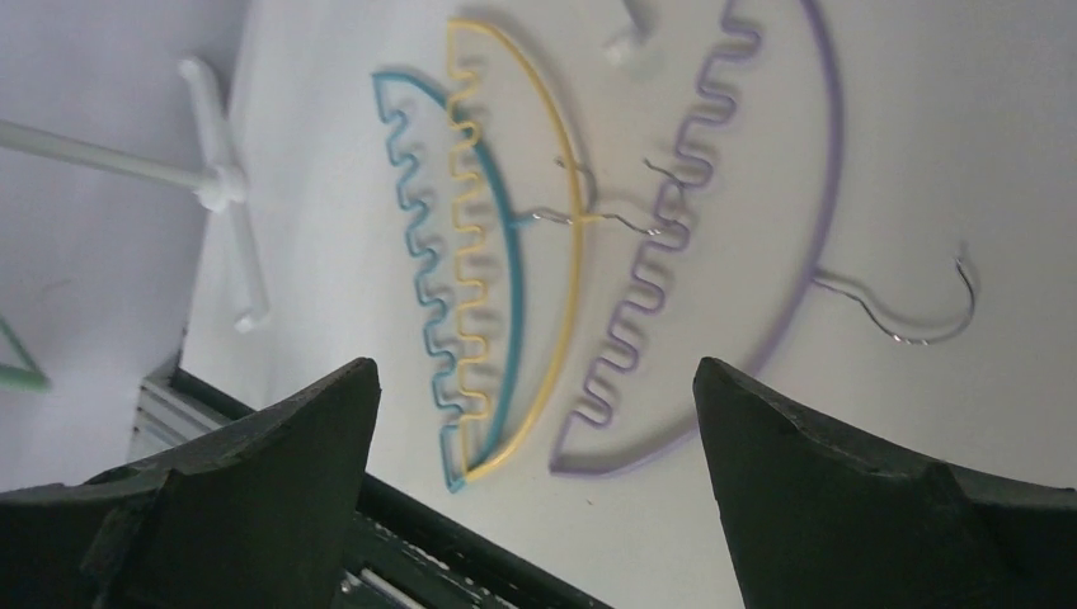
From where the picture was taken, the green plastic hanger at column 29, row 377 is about 64.3 cm away.
